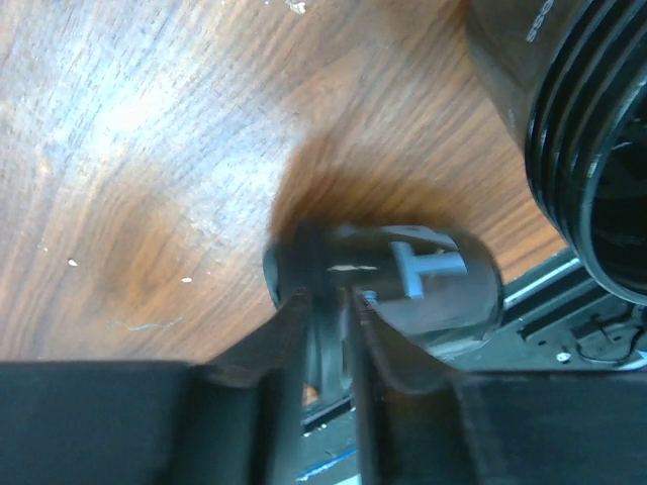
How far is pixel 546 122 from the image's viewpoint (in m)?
0.08

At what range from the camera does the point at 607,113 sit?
0.211 feet

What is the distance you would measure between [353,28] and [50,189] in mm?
166

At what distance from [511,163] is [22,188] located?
0.25m

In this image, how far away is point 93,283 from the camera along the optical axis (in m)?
0.24

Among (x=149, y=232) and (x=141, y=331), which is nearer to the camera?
(x=149, y=232)

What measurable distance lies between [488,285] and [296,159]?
0.357 feet

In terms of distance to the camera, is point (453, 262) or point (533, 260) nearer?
point (453, 262)

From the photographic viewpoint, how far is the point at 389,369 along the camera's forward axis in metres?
0.08

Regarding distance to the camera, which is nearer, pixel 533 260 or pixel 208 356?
pixel 533 260

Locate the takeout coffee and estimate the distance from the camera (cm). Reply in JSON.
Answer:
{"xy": [430, 283], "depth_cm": 17.5}

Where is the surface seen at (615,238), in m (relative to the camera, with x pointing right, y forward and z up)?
(0.076, 0.106, 0.003)

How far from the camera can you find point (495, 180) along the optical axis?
0.685 ft

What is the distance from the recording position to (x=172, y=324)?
0.892 feet

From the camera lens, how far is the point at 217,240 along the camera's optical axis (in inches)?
8.88

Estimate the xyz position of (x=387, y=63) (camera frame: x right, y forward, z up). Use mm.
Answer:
(24, 167, 78)

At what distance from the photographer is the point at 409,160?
19.8cm

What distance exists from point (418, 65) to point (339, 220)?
88 mm
